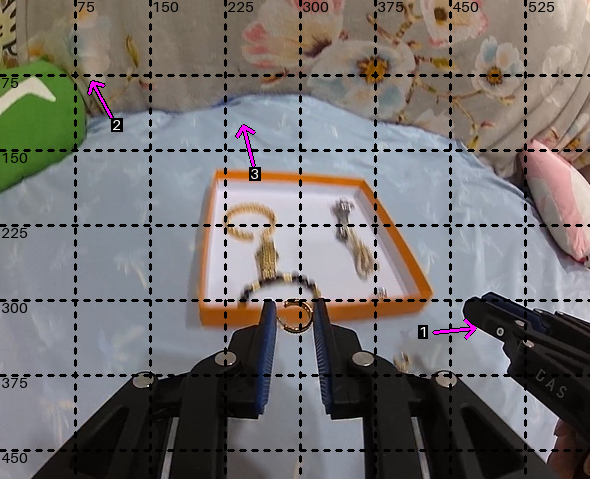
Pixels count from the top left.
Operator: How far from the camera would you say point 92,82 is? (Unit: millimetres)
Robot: Around 378 mm.
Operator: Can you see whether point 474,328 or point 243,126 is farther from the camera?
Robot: Point 243,126.
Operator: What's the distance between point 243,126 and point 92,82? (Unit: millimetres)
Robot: Around 358 mm.
